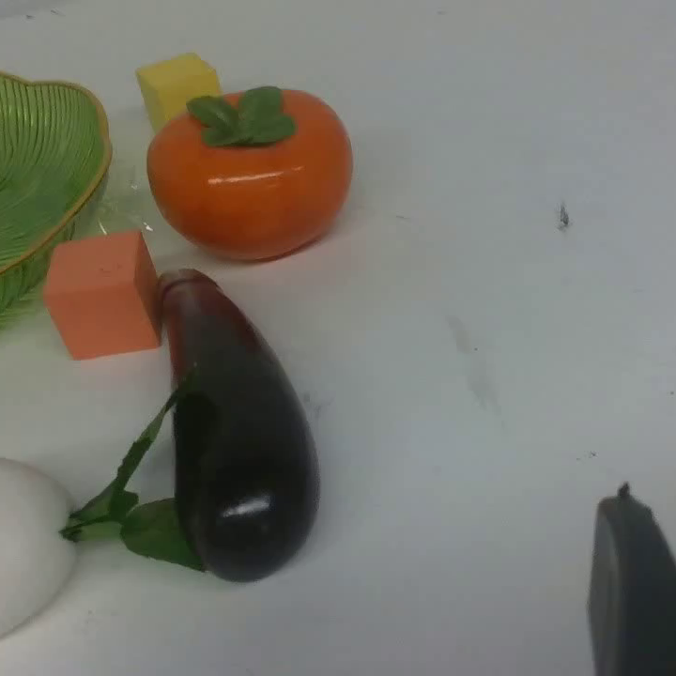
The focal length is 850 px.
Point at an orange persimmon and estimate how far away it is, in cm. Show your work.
Pixel: (251, 156)
Edges: (152, 190), (351, 159)
Size in pixels = √((351 − 152)² + (190 − 159)²) = 201 px
True size ≈ 8.5 cm
Distance from the camera = focal length × true size ÷ size in pixels = 850 × 8.5 ÷ 201 = 35.9 cm
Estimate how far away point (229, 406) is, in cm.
26.4
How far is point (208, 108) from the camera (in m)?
0.363
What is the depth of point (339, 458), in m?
0.293
